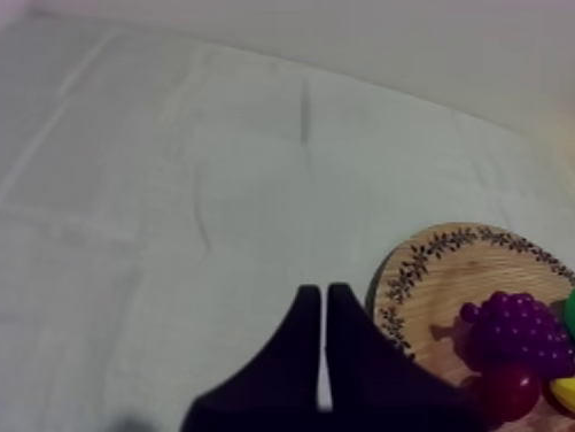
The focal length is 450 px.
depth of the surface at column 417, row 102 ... 65.2 centimeters
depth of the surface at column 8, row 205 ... 34.9 centimeters
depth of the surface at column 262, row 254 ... 37.3 centimeters
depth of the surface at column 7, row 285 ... 29.9 centimeters
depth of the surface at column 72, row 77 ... 50.1 centimeters
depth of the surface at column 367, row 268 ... 38.3 centimeters
